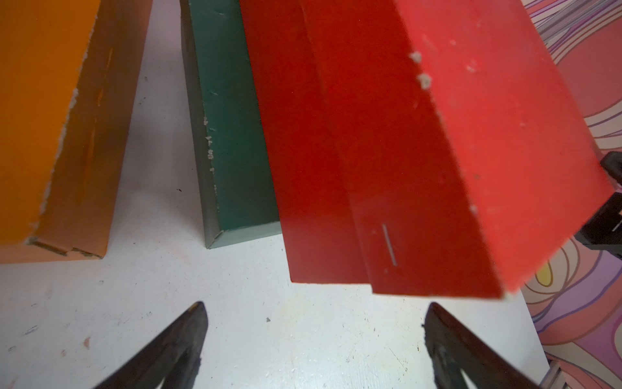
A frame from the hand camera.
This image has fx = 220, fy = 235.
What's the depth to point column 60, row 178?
10.8 centimetres
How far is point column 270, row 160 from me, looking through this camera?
15.5 centimetres
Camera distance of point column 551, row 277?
53.6 centimetres
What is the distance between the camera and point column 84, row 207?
13.8 centimetres
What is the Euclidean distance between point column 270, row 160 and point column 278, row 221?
4.1 centimetres
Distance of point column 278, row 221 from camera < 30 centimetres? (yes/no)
yes
